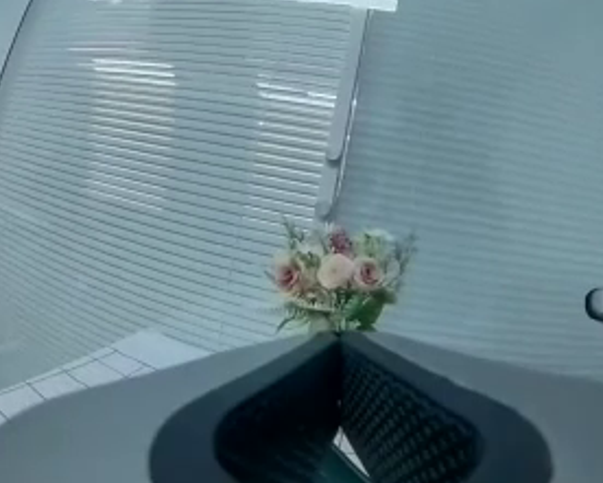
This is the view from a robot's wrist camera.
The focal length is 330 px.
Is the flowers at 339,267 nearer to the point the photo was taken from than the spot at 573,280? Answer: yep
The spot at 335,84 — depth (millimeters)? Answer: approx. 614 millimeters
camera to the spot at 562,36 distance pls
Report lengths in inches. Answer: approx. 20.3 inches
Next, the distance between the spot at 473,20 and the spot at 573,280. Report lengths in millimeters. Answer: approx. 611 millimeters
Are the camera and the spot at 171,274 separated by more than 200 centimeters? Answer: nope
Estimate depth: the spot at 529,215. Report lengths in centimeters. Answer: approx. 57.2 centimeters
